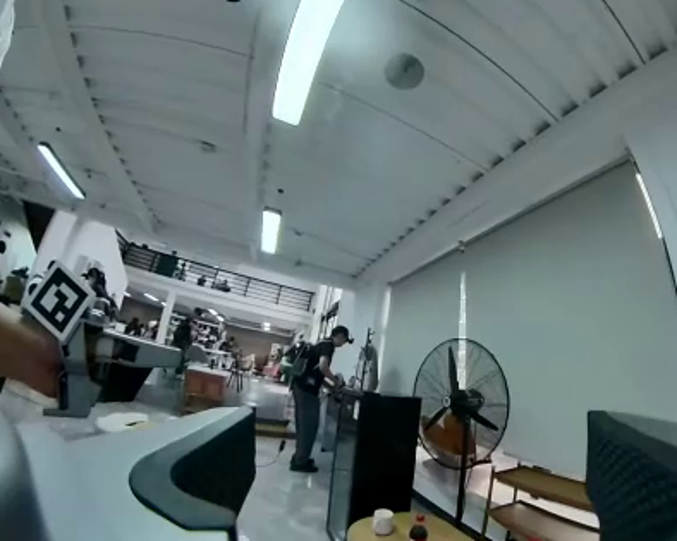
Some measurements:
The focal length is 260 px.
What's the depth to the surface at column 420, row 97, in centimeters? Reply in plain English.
The surface at column 420, row 97 lies at roughly 154.2 centimeters from the camera.

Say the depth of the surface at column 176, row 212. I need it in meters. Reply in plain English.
The camera is separated from the surface at column 176, row 212 by 3.840 meters.

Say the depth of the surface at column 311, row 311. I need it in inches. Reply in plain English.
Seen from the camera, the surface at column 311, row 311 lies at a depth of 211.9 inches.

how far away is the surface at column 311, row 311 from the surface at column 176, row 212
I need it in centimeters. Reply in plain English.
Taking depth into account, the surface at column 176, row 212 and the surface at column 311, row 311 are 300.2 centimeters apart.

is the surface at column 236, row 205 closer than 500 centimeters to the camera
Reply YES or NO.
YES.

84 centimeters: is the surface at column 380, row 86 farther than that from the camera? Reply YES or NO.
YES.

